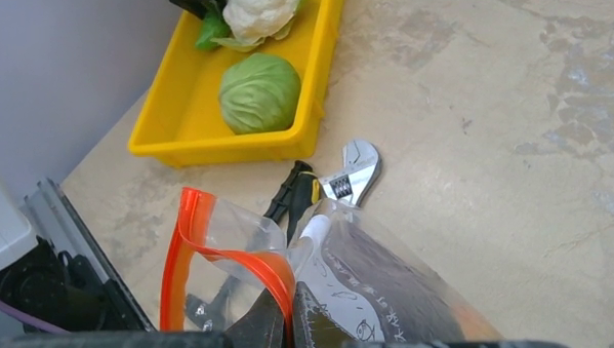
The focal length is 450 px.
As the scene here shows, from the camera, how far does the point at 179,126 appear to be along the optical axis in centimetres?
62.3

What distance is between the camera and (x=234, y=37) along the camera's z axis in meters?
0.616

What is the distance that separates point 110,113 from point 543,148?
62.7 centimetres

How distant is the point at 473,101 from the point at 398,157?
0.312 ft

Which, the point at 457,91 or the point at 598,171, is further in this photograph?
the point at 457,91

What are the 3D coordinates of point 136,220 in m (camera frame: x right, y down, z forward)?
(-0.223, 0.060, 0.575)

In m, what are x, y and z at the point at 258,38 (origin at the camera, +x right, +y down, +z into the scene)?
(-0.066, -0.184, 0.608)

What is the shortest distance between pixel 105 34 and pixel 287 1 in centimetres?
28.8

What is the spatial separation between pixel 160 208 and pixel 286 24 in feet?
0.984

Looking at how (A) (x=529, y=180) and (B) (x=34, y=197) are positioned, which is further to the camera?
(B) (x=34, y=197)

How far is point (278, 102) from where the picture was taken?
481 millimetres

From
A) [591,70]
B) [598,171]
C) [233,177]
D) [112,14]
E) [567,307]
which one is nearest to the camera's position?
[567,307]

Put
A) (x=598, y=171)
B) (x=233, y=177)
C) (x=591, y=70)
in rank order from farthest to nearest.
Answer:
(x=233, y=177), (x=591, y=70), (x=598, y=171)

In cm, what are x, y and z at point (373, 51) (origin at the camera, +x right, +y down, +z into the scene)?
(8.1, -14.9, 55.0)

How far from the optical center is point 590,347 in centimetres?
32.0

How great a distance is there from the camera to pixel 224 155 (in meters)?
0.525

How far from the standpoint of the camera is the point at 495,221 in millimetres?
391

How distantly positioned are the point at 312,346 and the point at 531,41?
0.477 m

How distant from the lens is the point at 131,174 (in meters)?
0.625

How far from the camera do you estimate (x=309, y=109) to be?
46.5 centimetres

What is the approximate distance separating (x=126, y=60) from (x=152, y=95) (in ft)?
0.514

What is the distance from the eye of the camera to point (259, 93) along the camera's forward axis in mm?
477

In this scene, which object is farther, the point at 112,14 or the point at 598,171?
the point at 112,14
